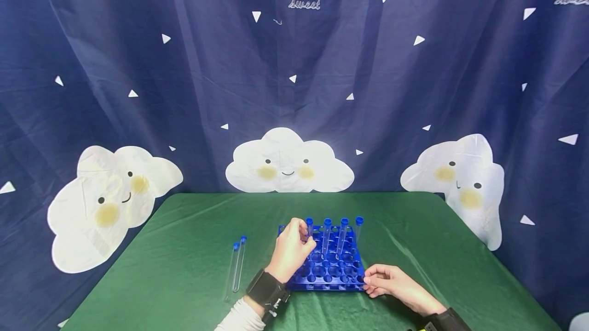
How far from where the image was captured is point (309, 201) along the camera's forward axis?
776 millimetres

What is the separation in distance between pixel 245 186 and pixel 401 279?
576 mm

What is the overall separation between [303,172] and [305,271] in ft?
1.178

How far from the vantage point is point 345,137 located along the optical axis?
2.285 ft

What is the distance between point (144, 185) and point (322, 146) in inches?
23.77

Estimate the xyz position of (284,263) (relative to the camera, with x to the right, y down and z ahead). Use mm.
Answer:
(-22, 209, 415)

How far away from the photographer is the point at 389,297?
0.474 metres

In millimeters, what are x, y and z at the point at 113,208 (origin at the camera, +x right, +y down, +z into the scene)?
(-496, 129, 586)

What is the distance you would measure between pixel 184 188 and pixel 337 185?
0.574 metres

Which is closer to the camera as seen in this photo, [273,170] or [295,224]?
[295,224]

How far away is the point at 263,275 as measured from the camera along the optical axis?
0.408m

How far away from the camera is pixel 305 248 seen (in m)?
0.449

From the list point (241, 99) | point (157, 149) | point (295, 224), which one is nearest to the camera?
point (295, 224)

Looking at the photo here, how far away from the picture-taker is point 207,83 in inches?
23.56

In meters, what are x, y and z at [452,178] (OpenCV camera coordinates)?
(0.541, 0.052, 0.744)

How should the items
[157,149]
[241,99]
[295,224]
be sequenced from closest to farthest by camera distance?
[295,224], [241,99], [157,149]

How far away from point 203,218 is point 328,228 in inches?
17.21

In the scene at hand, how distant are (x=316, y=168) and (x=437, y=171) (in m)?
0.425

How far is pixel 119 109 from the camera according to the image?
0.616m

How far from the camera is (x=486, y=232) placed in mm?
619

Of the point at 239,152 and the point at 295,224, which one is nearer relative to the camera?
the point at 295,224

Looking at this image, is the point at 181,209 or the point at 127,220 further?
the point at 181,209

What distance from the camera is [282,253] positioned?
42.3 centimetres
